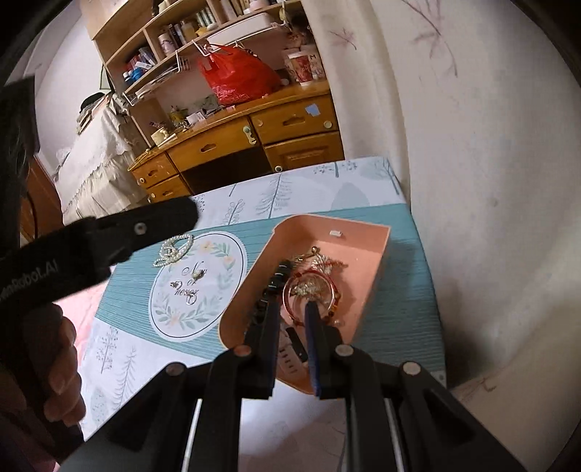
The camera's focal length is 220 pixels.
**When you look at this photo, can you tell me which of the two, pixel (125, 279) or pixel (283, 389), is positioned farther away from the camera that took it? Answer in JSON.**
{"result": "pixel (125, 279)"}

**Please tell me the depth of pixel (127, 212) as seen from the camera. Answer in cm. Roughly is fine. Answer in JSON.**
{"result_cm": 8}

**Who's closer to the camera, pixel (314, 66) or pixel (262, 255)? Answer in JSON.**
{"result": "pixel (262, 255)"}

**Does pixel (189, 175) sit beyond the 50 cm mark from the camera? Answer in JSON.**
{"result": true}

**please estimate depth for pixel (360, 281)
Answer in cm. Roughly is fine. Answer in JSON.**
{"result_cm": 24}

